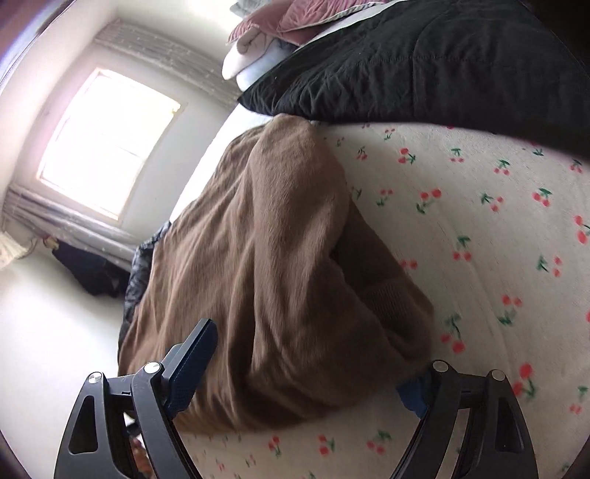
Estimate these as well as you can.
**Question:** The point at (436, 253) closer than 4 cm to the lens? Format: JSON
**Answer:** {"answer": false}

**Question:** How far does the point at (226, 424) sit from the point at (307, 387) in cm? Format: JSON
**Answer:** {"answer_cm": 9.3}

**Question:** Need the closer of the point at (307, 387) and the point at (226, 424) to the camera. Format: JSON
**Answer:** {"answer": "point at (307, 387)"}

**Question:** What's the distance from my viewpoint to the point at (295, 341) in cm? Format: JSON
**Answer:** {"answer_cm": 8.1}

